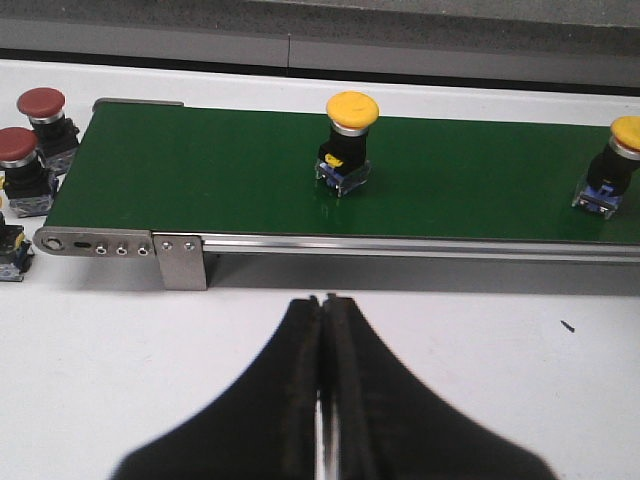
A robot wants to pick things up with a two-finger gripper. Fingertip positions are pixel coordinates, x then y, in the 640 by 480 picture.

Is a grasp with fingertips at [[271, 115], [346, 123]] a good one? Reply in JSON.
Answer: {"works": false, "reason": "finger_hits_object"}

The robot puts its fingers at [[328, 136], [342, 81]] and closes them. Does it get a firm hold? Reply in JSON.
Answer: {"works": false, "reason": "finger_hits_object"}

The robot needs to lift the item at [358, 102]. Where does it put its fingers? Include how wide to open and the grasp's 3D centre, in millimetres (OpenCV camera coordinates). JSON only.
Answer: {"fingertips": [[308, 134], [386, 145]], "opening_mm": 60, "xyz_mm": [20, -59, 374]}

